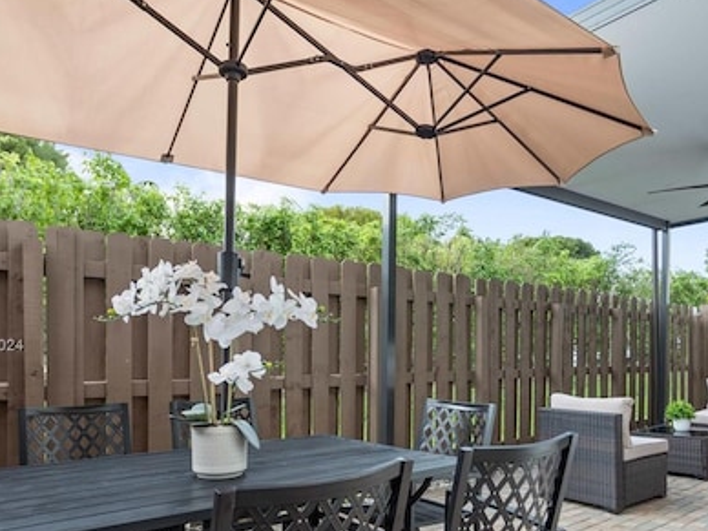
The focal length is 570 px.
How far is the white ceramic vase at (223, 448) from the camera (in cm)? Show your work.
Edge pixels: (190, 449), (249, 449)
Real size ~ 20.1 cm
Apparent size = 249 - 190 = 59 px
Distance from the camera = focal length * real size / apparent size = 570 * 20.1 / 59 = 194.2 cm
